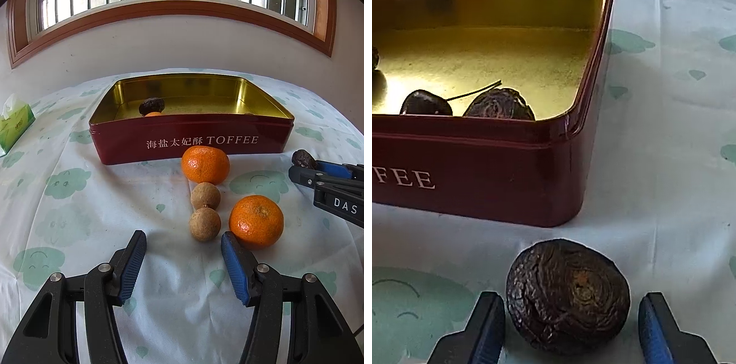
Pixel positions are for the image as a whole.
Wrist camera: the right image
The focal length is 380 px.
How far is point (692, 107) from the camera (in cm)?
20.3
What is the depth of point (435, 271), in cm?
13.8
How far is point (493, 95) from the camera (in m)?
0.165
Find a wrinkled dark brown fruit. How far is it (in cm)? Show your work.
Pixel: (568, 295)
Edges: (506, 281), (627, 316)
Size in pixels = √((627 - 506)² + (316 - 281)²) = 126 px
True size ≈ 3.8 cm
Depth = focal length × true size / size in pixels = 380 × 3.8 / 126 = 11.5 cm
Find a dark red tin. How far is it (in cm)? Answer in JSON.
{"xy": [425, 183], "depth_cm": 14.1}
